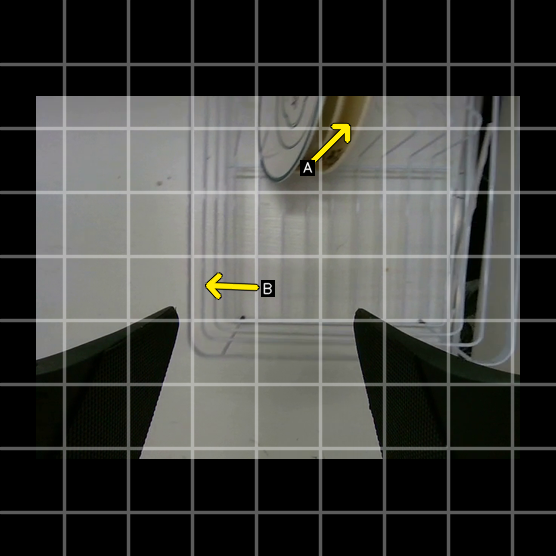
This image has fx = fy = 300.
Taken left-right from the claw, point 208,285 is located 9 cm to the left.
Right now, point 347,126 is 21 cm from the gripper tips.
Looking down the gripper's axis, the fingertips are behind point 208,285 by 17 cm.
